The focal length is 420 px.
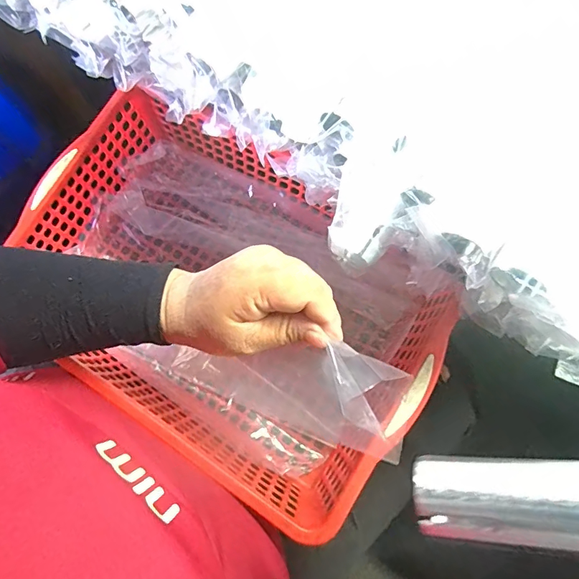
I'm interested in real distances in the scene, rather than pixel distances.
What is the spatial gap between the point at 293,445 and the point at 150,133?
0.359m

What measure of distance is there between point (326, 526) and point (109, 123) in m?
0.400

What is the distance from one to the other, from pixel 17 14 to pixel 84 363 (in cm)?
36.7

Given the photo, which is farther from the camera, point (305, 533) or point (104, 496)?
point (305, 533)

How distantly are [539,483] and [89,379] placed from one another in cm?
30.8

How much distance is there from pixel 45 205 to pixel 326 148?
273mm

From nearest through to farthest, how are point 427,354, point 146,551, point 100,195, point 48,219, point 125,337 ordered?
point 146,551 < point 125,337 < point 427,354 < point 48,219 < point 100,195

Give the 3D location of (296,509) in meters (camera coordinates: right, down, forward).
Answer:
(0.004, 0.170, 0.335)

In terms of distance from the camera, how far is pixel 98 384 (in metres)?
0.336

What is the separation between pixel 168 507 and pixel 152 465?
0.105 feet

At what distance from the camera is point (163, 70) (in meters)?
0.317

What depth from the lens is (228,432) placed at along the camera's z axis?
397 mm

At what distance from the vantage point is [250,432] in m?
0.405

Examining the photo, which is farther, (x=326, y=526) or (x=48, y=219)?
(x=48, y=219)

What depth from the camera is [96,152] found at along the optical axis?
0.401m

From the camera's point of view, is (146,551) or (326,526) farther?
(326,526)

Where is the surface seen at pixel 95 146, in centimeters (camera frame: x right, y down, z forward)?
(-19.3, -14.2, 39.6)

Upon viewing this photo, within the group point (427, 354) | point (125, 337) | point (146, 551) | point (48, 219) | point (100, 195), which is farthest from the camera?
point (100, 195)

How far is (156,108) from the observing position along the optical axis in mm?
416

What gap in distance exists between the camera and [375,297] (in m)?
0.421

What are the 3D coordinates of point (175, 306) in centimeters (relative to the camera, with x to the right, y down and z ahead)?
(-7.6, 1.1, 27.2)

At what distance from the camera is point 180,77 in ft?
1.080

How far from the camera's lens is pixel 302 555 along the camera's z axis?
0.404 metres
